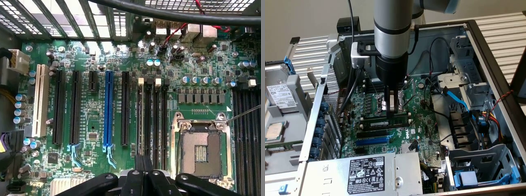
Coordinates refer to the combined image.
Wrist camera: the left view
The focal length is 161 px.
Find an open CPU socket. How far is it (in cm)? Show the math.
Location: (200, 149)
Opposite edges: (171, 150), (231, 150)
Apparent span = 231 - 171 = 60 px
Physical span ≈ 7.7 cm
Distance = focal length · physical span / apparent span = 161 · 7.7 / 60 = 20.7 cm
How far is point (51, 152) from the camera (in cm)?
19.6
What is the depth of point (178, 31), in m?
0.199
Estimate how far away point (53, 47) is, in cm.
20.9
